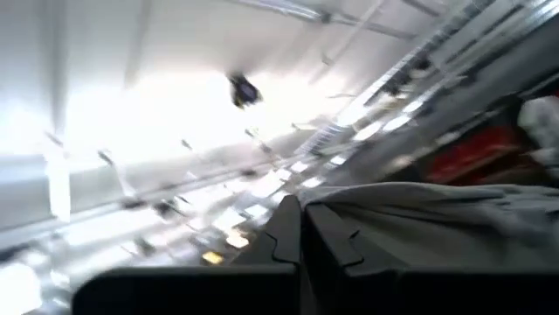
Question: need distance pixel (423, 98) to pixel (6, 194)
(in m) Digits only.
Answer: 5.39

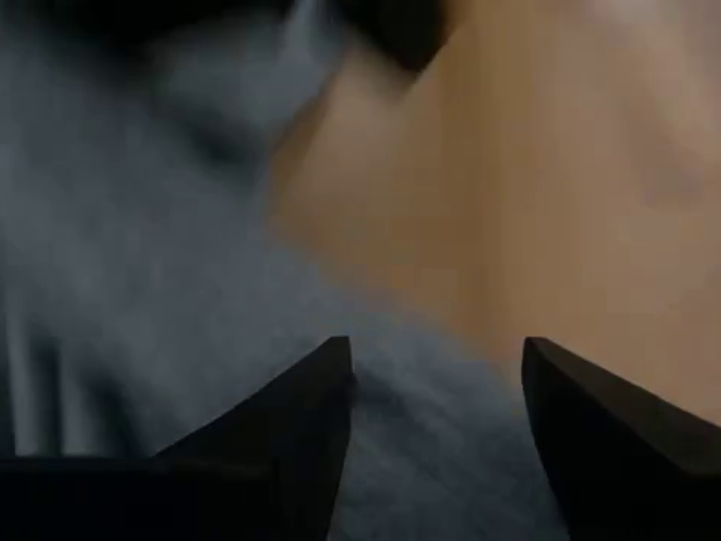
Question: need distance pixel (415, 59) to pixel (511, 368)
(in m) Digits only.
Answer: 0.15

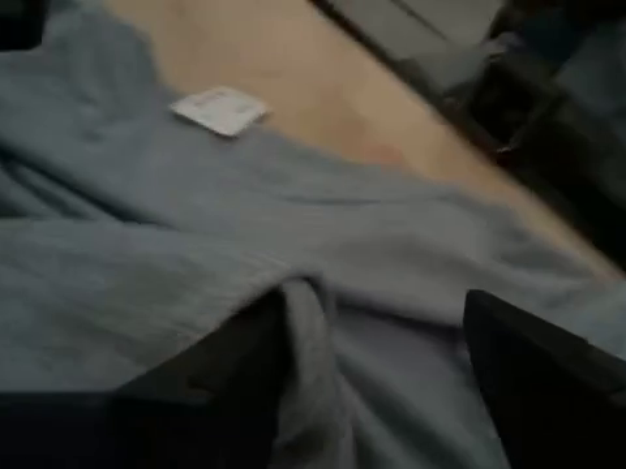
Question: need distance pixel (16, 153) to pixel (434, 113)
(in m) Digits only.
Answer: 0.24

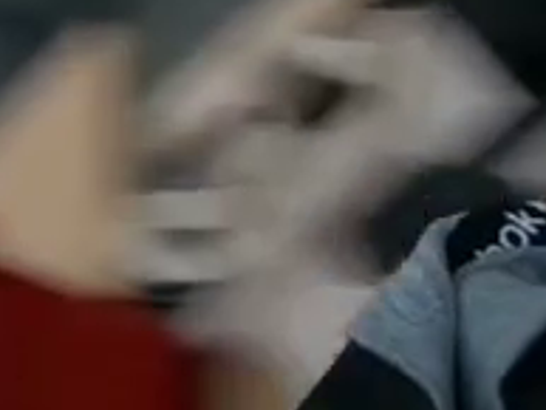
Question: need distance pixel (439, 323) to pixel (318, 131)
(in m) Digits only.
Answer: 0.63

